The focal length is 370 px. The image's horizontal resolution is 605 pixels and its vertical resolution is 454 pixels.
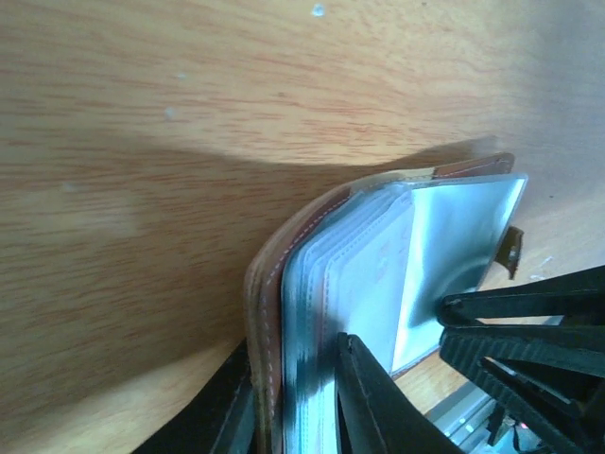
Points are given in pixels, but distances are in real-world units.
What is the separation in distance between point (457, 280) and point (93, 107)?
164 mm

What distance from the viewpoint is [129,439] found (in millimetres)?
96

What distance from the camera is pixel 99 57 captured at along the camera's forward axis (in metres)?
0.064

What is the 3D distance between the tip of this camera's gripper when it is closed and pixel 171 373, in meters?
0.035

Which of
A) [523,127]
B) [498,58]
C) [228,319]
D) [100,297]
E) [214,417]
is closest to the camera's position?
[214,417]

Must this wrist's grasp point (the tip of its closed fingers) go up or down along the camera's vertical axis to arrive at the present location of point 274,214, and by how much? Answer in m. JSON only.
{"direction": "up", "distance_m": 0.037}

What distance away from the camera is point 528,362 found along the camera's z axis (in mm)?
154

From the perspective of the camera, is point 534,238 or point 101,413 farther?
point 534,238

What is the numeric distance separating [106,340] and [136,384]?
0.017 meters

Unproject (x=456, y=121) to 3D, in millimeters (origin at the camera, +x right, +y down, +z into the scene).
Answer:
(61, -40, 144)

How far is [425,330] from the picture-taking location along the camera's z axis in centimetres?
17.5

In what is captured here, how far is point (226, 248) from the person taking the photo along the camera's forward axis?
0.095m

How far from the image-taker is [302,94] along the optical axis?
0.307 ft

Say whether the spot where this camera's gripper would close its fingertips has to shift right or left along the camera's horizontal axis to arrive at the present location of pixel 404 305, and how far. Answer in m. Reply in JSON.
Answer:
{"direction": "right", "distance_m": 0.042}

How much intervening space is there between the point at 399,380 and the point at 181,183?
0.165 m

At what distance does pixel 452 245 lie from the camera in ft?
0.516

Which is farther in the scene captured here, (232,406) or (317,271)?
(317,271)

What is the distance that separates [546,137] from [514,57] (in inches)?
3.01

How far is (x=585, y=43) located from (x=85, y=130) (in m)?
0.248

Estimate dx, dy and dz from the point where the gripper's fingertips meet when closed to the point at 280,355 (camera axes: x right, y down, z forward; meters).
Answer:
(-0.005, -0.003, -0.008)

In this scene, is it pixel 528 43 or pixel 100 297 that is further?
pixel 528 43

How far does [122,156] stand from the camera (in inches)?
2.83

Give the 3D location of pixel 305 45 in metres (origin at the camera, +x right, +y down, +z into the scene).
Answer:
(0.002, -0.043, 0.090)

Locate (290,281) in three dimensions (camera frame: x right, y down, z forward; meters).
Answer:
(-0.002, 0.013, 0.083)

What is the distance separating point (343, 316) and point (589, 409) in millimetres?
118

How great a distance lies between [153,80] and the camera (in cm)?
7.1

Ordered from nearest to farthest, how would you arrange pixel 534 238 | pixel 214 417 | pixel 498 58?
pixel 214 417 → pixel 498 58 → pixel 534 238
